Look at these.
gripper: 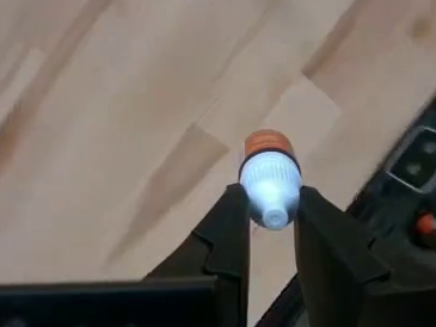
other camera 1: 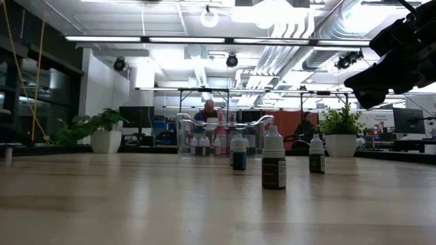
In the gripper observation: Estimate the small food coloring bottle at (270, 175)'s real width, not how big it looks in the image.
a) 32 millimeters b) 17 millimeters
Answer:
b) 17 millimeters
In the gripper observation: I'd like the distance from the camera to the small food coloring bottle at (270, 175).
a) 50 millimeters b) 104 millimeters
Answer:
b) 104 millimeters
